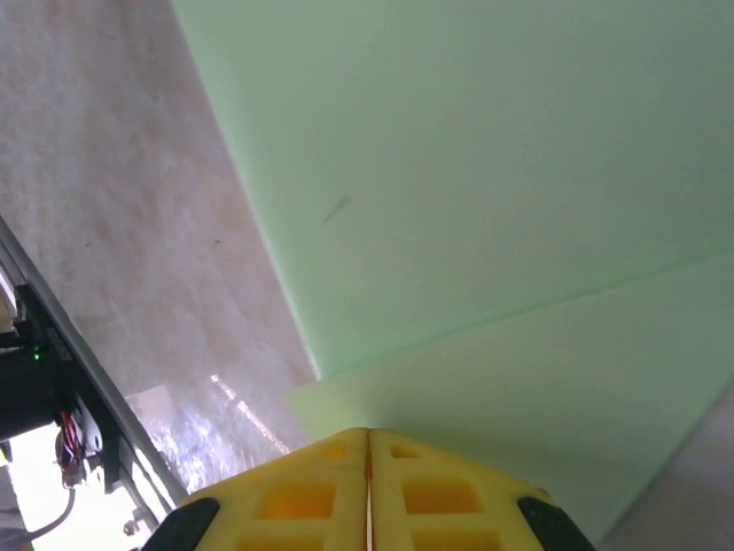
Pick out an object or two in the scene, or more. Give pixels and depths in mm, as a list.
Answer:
- paper (482, 172): 89 mm

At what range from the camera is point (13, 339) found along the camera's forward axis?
37.3cm

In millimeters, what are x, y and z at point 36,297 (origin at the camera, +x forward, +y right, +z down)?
(375, -278, 15)

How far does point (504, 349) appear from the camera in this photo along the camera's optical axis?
0.306 ft

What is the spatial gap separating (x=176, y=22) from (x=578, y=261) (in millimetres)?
153

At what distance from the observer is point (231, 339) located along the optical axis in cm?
16.9

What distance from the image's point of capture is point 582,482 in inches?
3.43

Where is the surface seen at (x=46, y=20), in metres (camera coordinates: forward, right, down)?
(0.238, -0.171, -0.139)

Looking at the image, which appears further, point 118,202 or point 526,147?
point 118,202

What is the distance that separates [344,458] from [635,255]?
0.059 meters

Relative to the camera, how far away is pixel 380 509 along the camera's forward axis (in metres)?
0.062

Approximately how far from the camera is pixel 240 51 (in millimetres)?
133

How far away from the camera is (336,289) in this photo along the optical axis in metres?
0.124

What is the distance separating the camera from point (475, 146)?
8.9 cm

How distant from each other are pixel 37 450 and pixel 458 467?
21.19 inches

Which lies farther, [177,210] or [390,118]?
[177,210]

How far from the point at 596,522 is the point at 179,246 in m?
0.166

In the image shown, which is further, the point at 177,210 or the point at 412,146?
the point at 177,210
